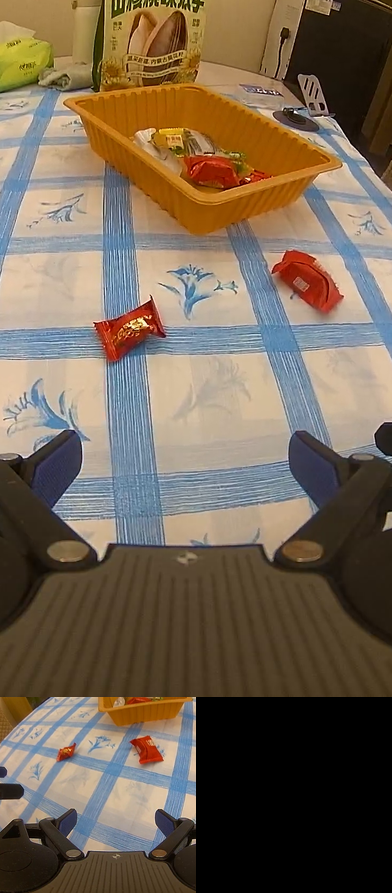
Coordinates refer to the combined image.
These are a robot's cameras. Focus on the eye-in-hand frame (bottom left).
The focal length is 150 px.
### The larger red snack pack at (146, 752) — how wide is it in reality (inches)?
1.4 in, roughly.

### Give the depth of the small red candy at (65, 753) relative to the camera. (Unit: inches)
Roughly 11.5 in.

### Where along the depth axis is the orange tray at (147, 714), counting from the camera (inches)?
Maybe 12.3 in.

